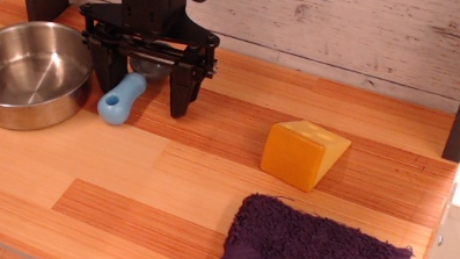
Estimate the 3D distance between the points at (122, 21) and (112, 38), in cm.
2.0
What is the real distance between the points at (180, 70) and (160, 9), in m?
0.043
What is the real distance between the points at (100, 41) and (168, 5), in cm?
5.7
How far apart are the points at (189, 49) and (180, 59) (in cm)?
1.0
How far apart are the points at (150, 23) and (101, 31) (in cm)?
4.7
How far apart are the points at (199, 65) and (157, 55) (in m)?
0.032
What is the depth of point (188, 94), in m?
0.488
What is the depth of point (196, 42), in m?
0.464
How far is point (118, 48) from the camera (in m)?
0.498
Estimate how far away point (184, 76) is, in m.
0.476
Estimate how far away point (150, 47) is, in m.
0.490
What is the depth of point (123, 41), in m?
0.494
